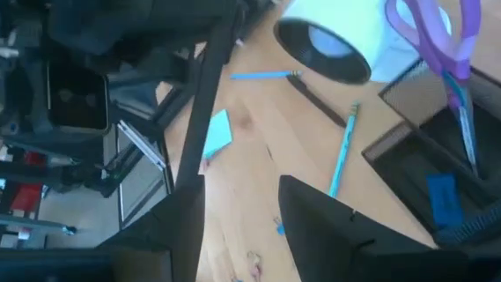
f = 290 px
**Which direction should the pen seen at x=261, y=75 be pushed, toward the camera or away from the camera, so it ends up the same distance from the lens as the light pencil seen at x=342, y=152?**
toward the camera

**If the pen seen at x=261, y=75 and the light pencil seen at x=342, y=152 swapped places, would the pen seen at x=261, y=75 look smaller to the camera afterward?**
no

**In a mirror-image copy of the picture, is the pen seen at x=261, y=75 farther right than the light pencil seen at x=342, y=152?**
yes

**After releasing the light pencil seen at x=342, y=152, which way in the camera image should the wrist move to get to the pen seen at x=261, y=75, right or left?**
left

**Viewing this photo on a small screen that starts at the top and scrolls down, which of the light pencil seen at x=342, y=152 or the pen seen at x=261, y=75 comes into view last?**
the light pencil

